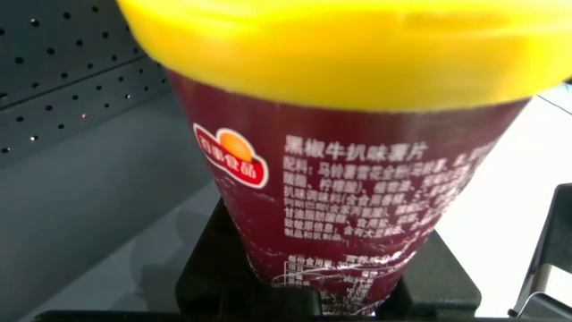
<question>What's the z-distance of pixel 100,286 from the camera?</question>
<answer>About 8.9 in from the camera.</answer>
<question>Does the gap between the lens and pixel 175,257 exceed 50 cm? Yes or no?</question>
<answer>No.</answer>
